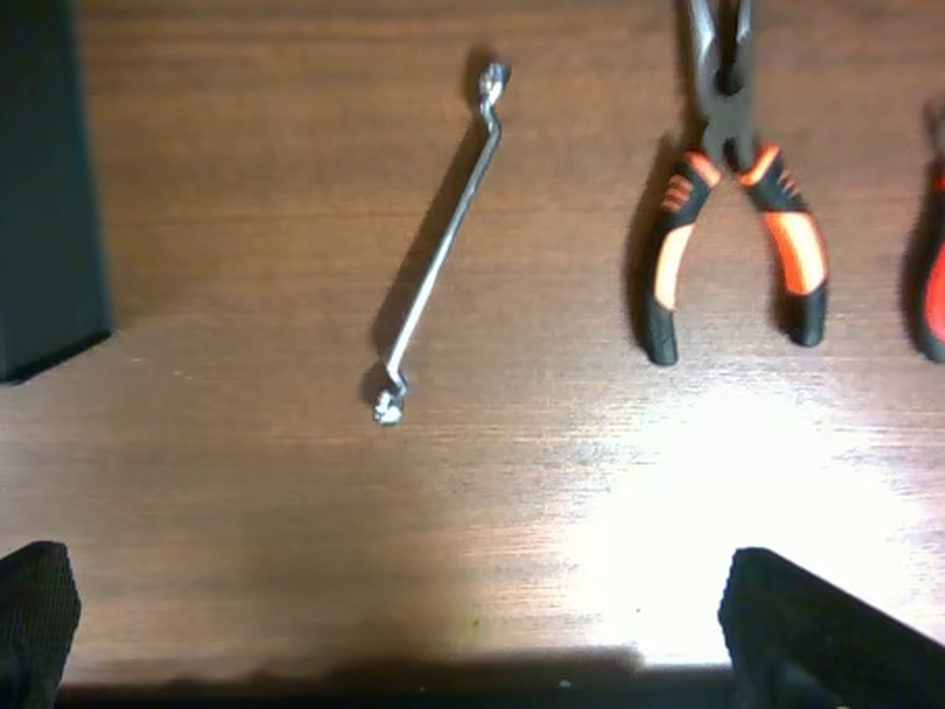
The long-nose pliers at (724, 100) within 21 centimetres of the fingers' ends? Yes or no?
No
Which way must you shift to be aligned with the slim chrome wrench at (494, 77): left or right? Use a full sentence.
In this image, the slim chrome wrench at (494, 77) sits on the gripper's right.
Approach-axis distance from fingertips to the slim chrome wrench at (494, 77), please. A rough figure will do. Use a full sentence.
Looking down the gripper's axis, the fingertips are behind the slim chrome wrench at (494, 77) by 23 centimetres.
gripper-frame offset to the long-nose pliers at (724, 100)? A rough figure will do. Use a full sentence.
The hand-frame displacement from the fingertips to the long-nose pliers at (724, 100) is 14 centimetres to the right, 4 centimetres up and 23 centimetres forward.
